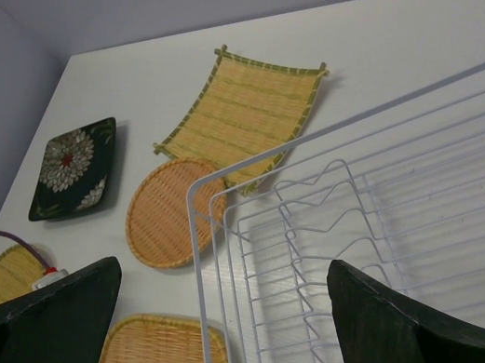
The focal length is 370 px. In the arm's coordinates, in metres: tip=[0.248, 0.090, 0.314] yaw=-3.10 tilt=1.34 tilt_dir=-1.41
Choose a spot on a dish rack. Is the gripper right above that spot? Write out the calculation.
Dish rack: pixel (407, 190)
Going straight down, the gripper lands at: (356, 343)
Offset right in the image ≈ 0.079 m
Offset up in the image ≈ 0.166 m
Image right, in the arm's axes = (cos(yaw), sin(yaw)) = (cos(-3.10), sin(-3.10)) = (-0.999, -0.042)
Image up, in the arm's axes = (-sin(yaw), cos(yaw)) = (0.042, -0.999)
Move = offset right × image right + offset up × image up = 0.079 × (-0.999, -0.042) + 0.166 × (0.042, -0.999) = (-0.072, -0.169) m
Target = tip + move = (0.248, 0.090) + (-0.072, -0.169) = (0.176, -0.079) m
Length of the move = √((-0.072)² + (-0.169)²) = 0.184 m
Lined up (within 0.02 m)? 0.184 ≥ 0.02, so no
